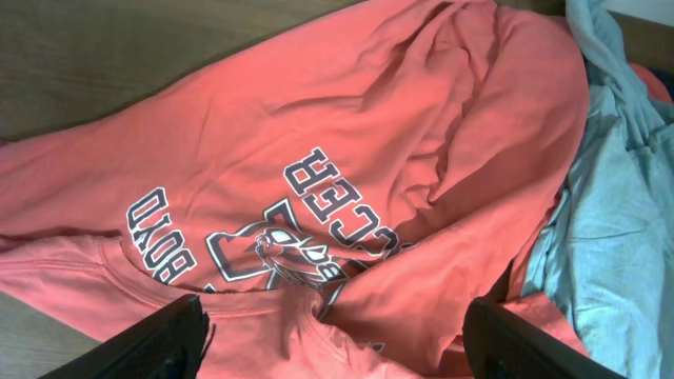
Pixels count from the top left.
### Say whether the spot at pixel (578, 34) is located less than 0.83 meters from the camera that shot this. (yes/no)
Yes.

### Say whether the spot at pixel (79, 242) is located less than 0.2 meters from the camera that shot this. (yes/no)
No.

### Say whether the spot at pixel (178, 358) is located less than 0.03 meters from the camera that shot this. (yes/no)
No.

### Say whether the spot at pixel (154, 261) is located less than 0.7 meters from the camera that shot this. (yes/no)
Yes.

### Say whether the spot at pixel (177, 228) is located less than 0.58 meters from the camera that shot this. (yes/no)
Yes.

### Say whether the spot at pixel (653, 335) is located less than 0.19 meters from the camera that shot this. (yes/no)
No.

